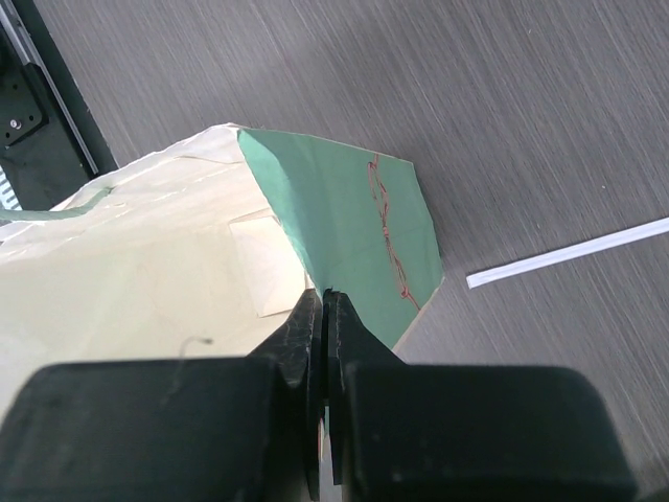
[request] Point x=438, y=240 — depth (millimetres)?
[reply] ~403 millimetres
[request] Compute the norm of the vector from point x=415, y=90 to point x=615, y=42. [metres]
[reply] ~0.171 metres
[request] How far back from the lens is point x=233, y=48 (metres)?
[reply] ~0.419 metres
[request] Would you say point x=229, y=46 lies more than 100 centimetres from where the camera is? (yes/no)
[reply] no
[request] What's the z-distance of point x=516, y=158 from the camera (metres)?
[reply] ~0.378 metres
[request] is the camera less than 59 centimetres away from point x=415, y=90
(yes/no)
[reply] yes
